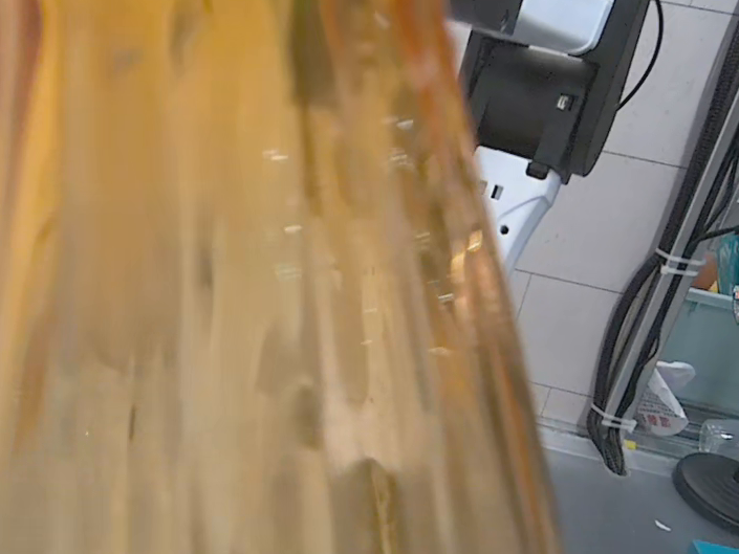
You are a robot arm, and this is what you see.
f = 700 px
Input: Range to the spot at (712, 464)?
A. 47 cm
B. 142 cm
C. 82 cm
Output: C.
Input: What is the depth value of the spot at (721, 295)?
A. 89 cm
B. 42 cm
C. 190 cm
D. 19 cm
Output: A.
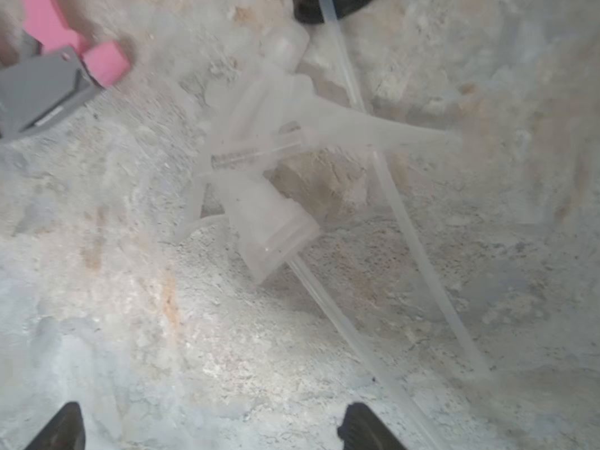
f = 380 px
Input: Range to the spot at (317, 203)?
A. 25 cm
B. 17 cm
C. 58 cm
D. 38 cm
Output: B.
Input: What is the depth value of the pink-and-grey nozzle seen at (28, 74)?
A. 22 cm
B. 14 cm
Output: B.
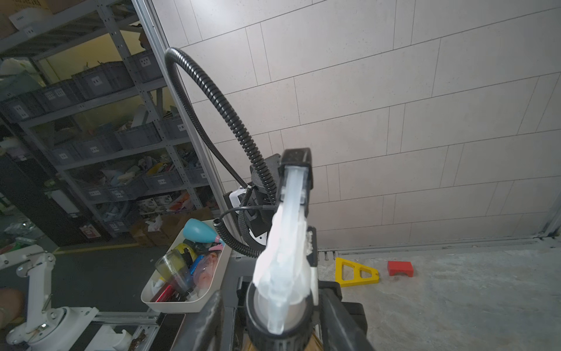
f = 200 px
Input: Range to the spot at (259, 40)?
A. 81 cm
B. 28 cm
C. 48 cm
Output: C.
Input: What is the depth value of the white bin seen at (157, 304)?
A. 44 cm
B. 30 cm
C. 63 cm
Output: C.
